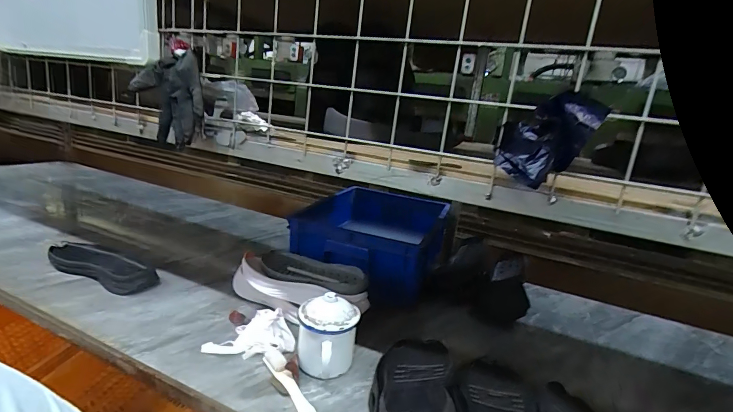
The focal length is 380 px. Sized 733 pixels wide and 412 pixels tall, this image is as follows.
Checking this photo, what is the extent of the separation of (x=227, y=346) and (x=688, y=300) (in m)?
1.695

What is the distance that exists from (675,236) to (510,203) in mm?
166

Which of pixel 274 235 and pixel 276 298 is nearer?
pixel 276 298

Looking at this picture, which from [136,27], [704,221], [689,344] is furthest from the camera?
[689,344]

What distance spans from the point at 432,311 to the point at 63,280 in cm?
86.0

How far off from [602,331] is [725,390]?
0.744ft

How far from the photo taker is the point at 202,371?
0.632 meters

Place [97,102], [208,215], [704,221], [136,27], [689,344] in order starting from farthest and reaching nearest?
[208,215], [689,344], [97,102], [136,27], [704,221]

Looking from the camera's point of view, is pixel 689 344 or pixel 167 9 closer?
pixel 167 9

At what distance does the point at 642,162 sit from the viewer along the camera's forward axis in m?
0.710

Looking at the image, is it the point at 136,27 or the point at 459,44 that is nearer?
the point at 459,44

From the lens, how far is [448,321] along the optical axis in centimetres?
86.9

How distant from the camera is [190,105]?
0.597 meters

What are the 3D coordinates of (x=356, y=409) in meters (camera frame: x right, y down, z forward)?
(-0.015, 0.318, 0.588)

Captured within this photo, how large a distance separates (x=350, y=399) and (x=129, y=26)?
69.3 centimetres

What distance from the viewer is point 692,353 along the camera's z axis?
0.839m

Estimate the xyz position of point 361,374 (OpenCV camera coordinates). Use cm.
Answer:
(-0.9, 30.1, 67.4)

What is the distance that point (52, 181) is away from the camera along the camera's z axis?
5.069 feet

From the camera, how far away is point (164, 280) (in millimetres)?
906

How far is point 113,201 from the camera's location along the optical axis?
149.7 centimetres

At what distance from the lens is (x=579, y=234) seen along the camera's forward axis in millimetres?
2040

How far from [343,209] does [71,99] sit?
2.488ft

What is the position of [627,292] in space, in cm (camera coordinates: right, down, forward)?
(106.6, 35.3, 154.1)
